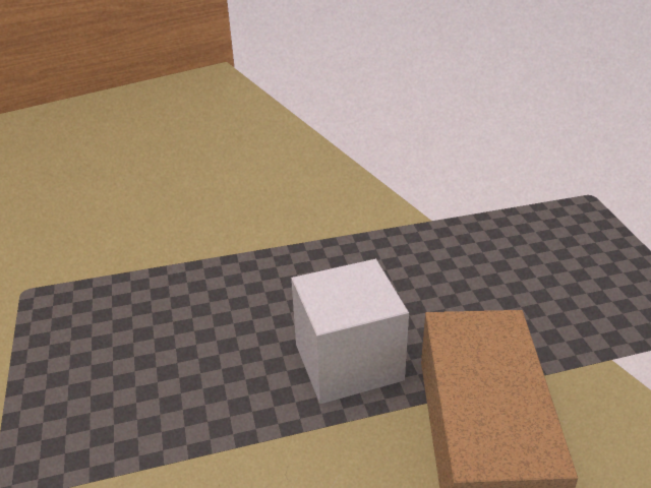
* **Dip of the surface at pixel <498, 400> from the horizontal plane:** 0°
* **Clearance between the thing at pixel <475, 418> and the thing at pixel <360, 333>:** 1.5 cm
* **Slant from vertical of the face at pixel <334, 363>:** 0°
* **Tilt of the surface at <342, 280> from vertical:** 90°
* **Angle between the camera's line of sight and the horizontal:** 37°
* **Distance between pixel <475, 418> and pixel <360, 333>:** 10.3 cm
